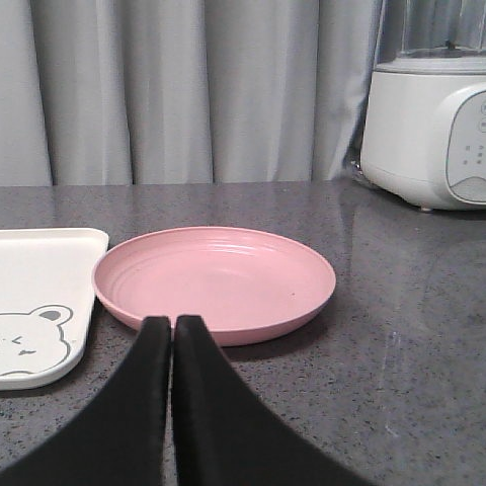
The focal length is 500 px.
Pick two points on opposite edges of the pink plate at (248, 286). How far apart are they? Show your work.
Real size ~ 18.7 cm
Edge pixels: (94, 286), (334, 286)
Size in pixels = 334 - 94 = 240 px
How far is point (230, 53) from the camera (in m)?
0.754
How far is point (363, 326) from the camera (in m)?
0.383
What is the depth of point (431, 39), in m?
0.708
